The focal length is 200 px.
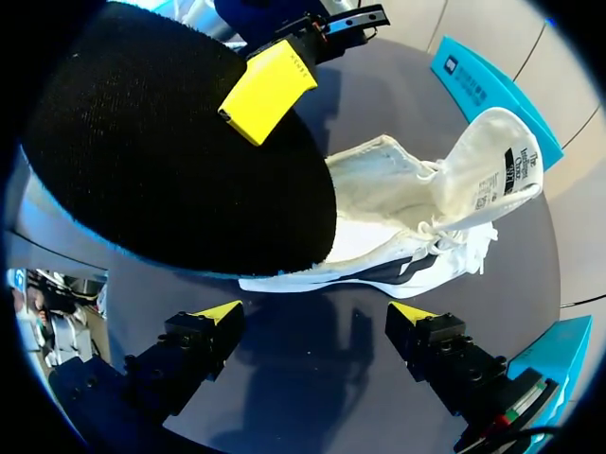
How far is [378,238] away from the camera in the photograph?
0.19 metres

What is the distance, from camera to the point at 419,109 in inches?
11.25

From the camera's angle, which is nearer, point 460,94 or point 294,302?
point 294,302

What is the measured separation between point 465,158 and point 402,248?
7.5 centimetres

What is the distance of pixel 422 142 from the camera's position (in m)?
0.26

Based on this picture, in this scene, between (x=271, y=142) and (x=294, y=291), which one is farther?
(x=294, y=291)

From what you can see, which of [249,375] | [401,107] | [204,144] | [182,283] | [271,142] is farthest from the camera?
[401,107]

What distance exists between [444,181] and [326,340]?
0.17 metres

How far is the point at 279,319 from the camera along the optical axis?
17.6 centimetres

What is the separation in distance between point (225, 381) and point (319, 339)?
0.12 m

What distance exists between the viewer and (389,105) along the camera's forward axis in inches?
11.02

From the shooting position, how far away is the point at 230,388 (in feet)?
0.48

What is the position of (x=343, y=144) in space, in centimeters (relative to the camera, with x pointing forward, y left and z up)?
(24.2, -3.6, 11.6)

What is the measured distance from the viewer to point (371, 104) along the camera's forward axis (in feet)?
0.91

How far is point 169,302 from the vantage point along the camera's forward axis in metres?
0.17

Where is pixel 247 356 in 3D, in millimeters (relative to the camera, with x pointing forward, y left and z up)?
(162, 68, -123)

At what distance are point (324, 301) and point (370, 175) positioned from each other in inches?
4.80

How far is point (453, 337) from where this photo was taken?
6.0cm

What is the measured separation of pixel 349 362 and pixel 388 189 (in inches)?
6.47

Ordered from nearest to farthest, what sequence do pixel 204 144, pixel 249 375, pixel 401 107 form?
pixel 204 144 < pixel 249 375 < pixel 401 107

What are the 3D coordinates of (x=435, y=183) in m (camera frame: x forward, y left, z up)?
(0.122, -0.085, 0.035)

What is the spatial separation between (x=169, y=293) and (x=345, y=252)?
0.20 meters
